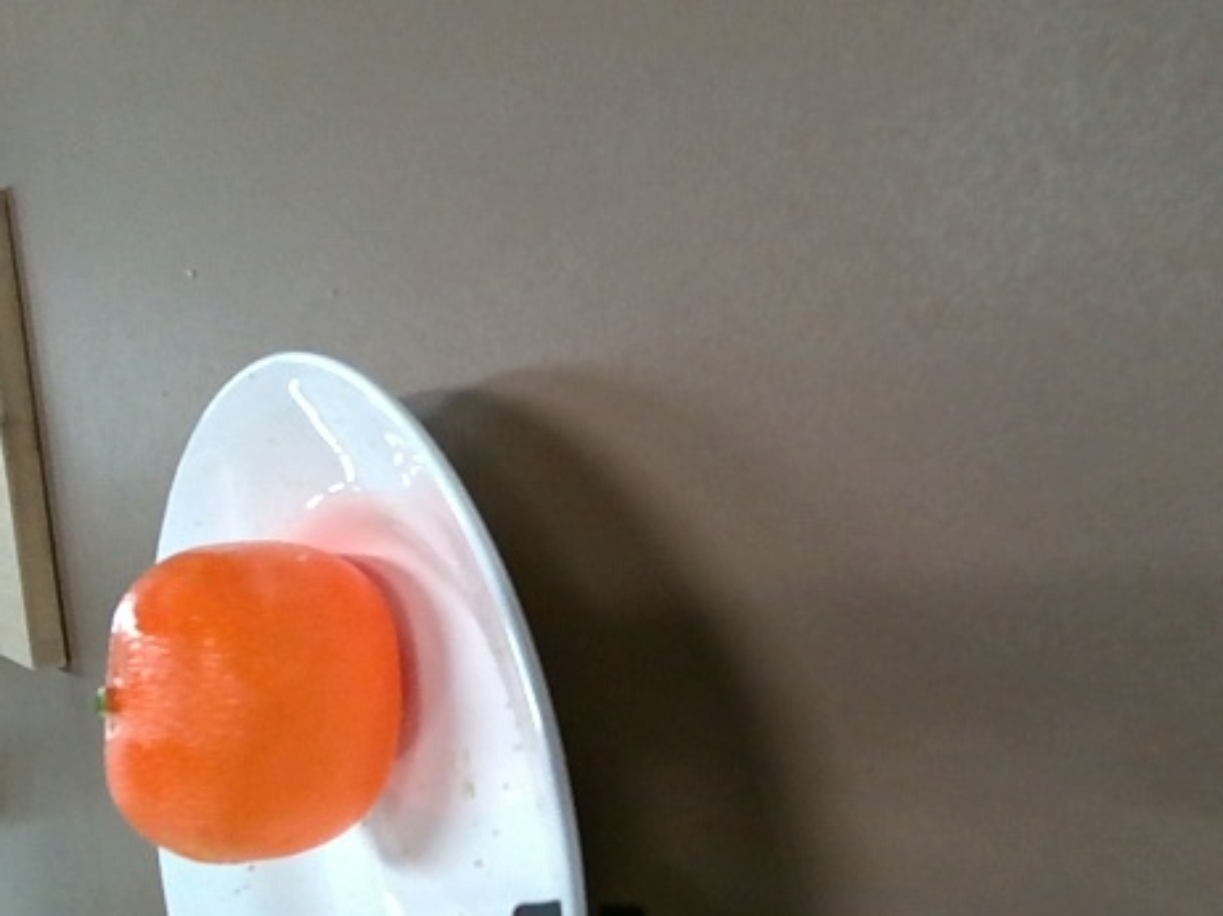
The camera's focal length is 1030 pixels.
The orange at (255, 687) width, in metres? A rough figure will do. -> Approximately 0.06 metres.
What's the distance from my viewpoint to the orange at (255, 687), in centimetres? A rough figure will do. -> Approximately 20 centimetres.
